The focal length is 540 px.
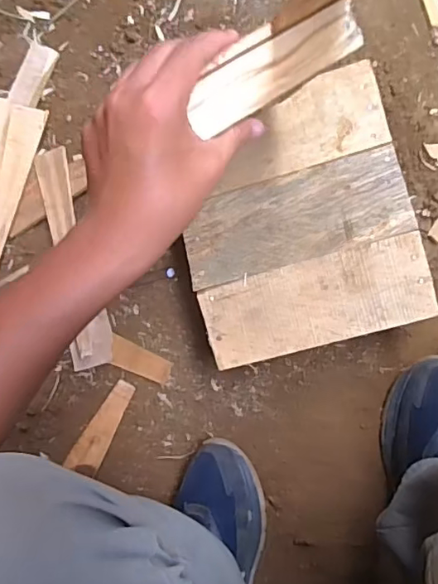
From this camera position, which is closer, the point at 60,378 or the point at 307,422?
the point at 307,422

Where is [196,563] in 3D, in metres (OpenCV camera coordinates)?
(-0.021, 0.273, 0.518)

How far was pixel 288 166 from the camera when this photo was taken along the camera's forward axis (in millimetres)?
568

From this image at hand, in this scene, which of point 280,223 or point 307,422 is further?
point 307,422

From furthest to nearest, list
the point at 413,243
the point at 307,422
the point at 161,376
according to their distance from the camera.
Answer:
the point at 161,376, the point at 307,422, the point at 413,243

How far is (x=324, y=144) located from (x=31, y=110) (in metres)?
0.410

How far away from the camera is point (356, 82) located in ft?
1.858

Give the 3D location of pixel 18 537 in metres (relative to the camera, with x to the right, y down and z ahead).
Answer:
(-0.088, 0.110, 0.236)

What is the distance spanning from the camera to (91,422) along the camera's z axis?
69.0 centimetres

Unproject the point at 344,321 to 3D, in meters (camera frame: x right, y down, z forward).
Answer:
(0.129, 0.033, 0.543)

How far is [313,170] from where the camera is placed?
56.3cm

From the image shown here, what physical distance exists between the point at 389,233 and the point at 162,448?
0.399 meters

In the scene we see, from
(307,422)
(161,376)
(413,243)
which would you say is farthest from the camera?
(161,376)

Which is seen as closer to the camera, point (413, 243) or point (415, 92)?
point (413, 243)

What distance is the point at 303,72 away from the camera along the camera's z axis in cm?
38.1

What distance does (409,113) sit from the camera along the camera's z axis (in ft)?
2.125

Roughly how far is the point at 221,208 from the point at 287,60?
0.215 meters

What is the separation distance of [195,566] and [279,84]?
440 millimetres

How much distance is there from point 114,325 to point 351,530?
386 millimetres

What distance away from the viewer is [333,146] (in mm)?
565

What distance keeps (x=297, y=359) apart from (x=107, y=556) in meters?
0.403

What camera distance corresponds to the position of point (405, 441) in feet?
1.871

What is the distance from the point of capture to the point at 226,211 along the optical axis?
57.1 centimetres
